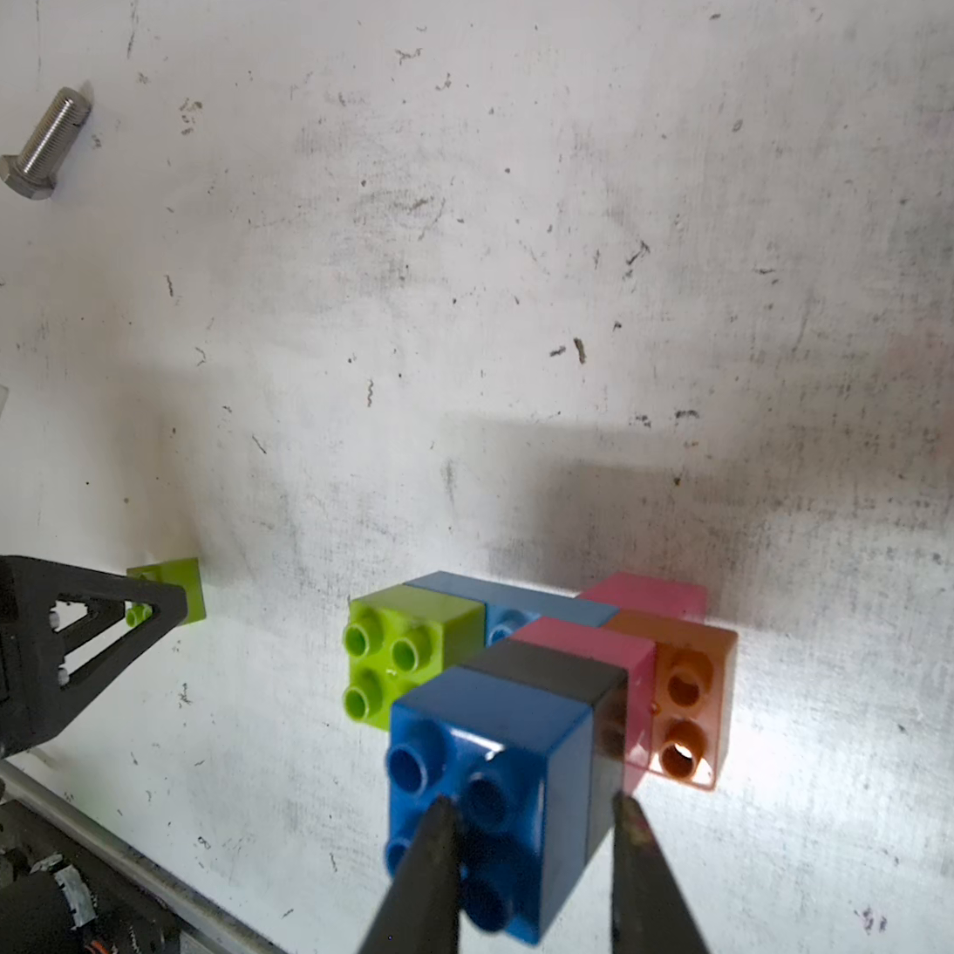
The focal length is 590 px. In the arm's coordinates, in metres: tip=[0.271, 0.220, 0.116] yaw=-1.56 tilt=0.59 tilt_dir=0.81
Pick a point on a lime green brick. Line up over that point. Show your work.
Lime green brick: at (411, 633)
Going straight down, the gripper lands at: (542, 835)
Error right in the picture ≈ -0.064 m
Error up in the picture ≈ 0.013 m
Picture right, in the arm's axes = (cos(yaw), sin(yaw)) = (cos(-1.56), sin(-1.56)) = (0.011, -1.000)
Picture up, in the arm's axes = (-sin(yaw), cos(yaw)) = (1.000, 0.011)
Move = error right × picture right + error up × picture up = -0.064 × (0.011, -1.000) + 0.013 × (1.000, 0.011) = (0.012, 0.064) m
New position = tip + move = (0.271, 0.220) + (0.012, 0.064) = (0.283, 0.284) m
Length of the move = √(0.012² + 0.064²) = 0.065 m
Lined up before the move (within 0.02 m)? 0.065 ≥ 0.02, so no
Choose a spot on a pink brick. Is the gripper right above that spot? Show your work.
Pink brick: at (666, 593)
Going straight down, the gripper lands at: (542, 835)
Error right in the picture ≈ -0.005 m (measured in the arm's xy plane; from this camera angle, the point appears right of the landing spot)
Error up in the picture ≈ 0.018 m
Picture right, in the arm's axes = (cos(yaw), sin(yaw)) = (cos(-1.56), sin(-1.56)) = (0.011, -1.000)
Picture up, in the arm's axes = (-sin(yaw), cos(yaw)) = (1.000, 0.011)
Move = error right × picture right + error up × picture up = -0.005 × (0.011, -1.000) + 0.018 × (1.000, 0.011) = (0.018, 0.005) m
New position = tip + move = (0.271, 0.220) + (0.018, 0.005) = (0.289, 0.225) m
Length of the move = √(0.018² + 0.005²) = 0.019 m
Lined up (within 0.02 m)? 0.019 < 0.02, so yes
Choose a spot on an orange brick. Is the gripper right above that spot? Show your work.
Orange brick: at (695, 648)
Going straight down, the gripper lands at: (542, 835)
Error right in the picture ≈ 0.011 m
Error up in the picture ≈ 0.013 m
Picture right, in the arm's axes = (cos(yaw), sin(yaw)) = (cos(-1.56), sin(-1.56)) = (0.011, -1.000)
Picture up, in the arm's axes = (-sin(yaw), cos(yaw)) = (1.000, 0.011)
Move = error right × picture right + error up × picture up = 0.011 × (0.011, -1.000) + 0.013 × (1.000, 0.011) = (0.013, -0.011) m
New position = tip + move = (0.271, 0.220) + (0.013, -0.011) = (0.284, 0.209) m
Length of the move = √(0.013² + (-0.011)²) = 0.017 m
Lined up (within 0.02 m)? 0.017 < 0.02, so yes
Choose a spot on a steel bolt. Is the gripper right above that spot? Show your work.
Steel bolt: at (32, 168)
Going straight down, the gripper lands at: (542, 835)
Error right in the picture ≈ -0.374 m
Error up in the picture ≈ 0.213 m
Picture right, in the arm's axes = (cos(yaw), sin(yaw)) = (cos(-1.56), sin(-1.56)) = (0.011, -1.000)
Picture up, in the arm's axes = (-sin(yaw), cos(yaw)) = (1.000, 0.011)
Move = error right × picture right + error up × picture up = -0.374 × (0.011, -1.000) + 0.213 × (1.000, 0.011) = (0.209, 0.376) m
New position = tip + move = (0.271, 0.220) + (0.209, 0.376) = (0.480, 0.596) m
Length of the move = √(0.209² + 0.376²) = 0.430 m
Lined up (within 0.02 m)? 0.430 ≥ 0.02, so no
